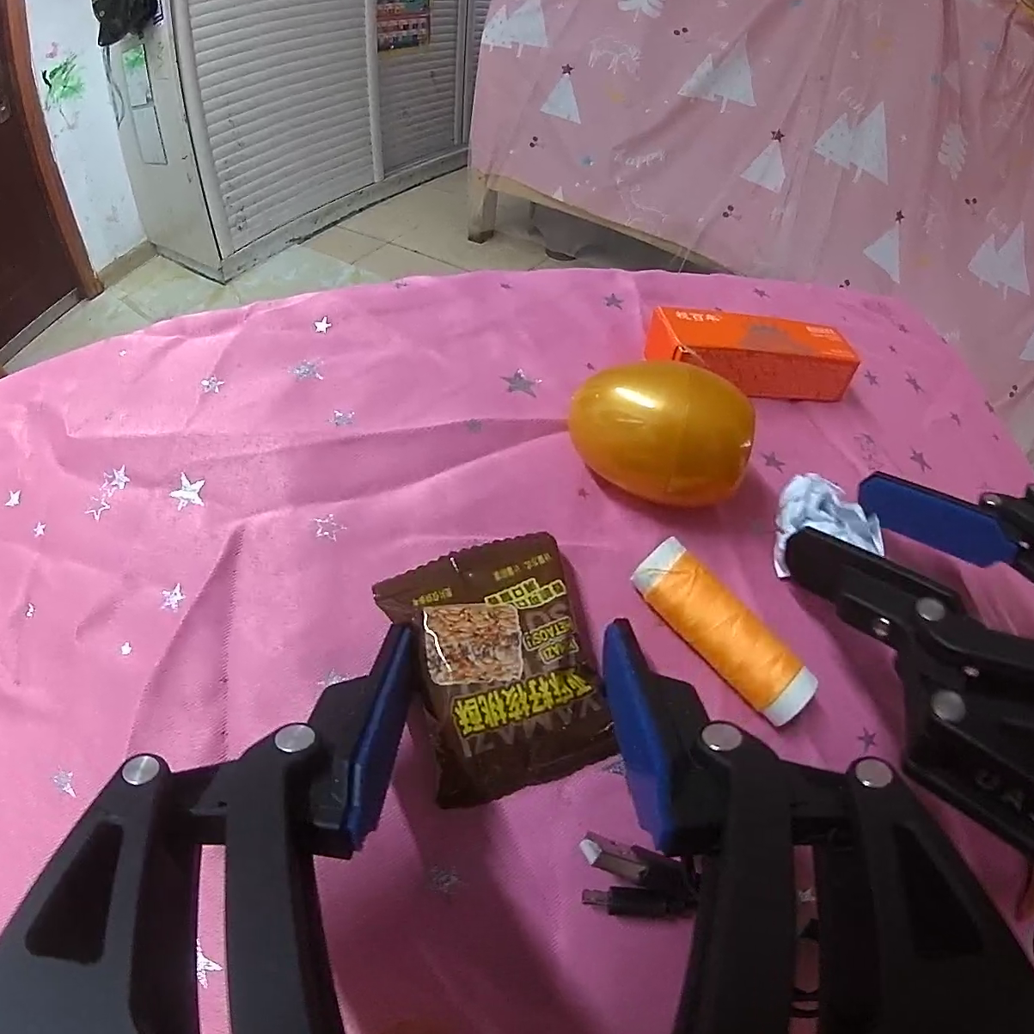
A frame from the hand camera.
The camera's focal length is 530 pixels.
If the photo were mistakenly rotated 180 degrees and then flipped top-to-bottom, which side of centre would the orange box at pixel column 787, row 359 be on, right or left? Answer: Left.
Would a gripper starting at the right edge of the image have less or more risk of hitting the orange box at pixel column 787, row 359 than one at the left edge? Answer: More.
